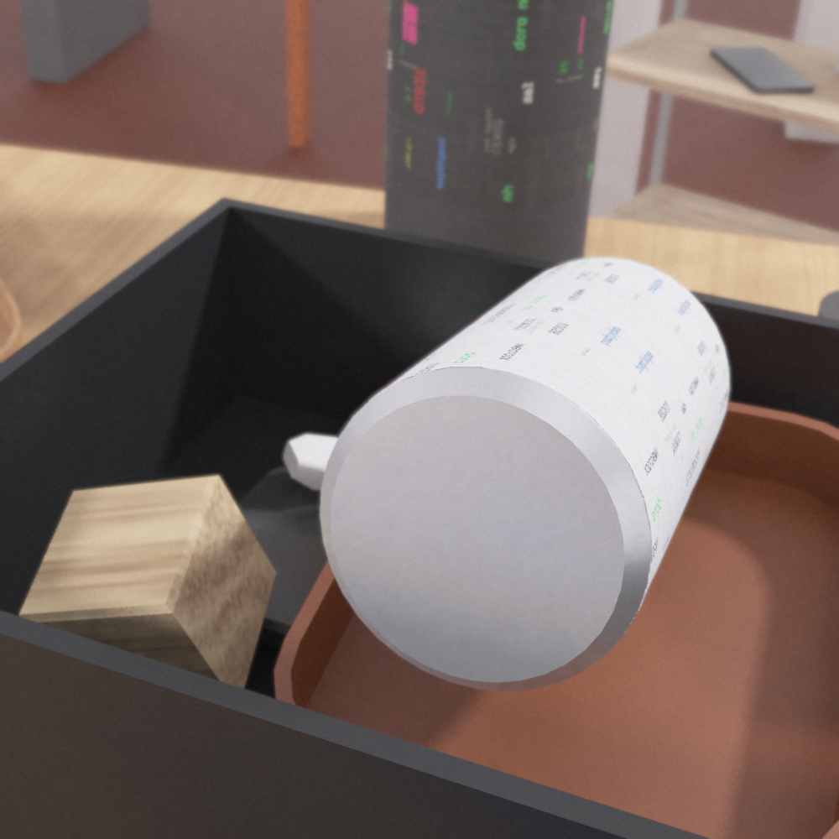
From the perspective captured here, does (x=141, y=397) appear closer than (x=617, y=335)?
No

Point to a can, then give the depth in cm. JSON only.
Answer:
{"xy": [528, 476], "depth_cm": 23.4}

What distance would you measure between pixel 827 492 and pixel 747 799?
0.101 m

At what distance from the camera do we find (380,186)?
9.336ft

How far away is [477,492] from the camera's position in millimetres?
238

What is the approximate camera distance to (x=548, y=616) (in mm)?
241

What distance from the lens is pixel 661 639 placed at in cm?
31.7

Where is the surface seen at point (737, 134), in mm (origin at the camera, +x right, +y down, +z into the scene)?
(790, -709, 3201)

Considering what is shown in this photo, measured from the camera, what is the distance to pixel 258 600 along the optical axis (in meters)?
0.322

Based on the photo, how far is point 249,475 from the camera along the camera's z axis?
0.414 meters

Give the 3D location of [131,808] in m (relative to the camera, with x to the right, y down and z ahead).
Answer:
(-0.058, 0.078, 0.259)

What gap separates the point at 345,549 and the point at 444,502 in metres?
0.024

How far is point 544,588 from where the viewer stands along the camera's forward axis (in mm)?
239

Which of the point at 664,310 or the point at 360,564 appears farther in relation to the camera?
the point at 664,310

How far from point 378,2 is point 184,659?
13.215ft

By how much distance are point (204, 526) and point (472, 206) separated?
0.245 m

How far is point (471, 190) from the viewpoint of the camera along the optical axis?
50.3cm
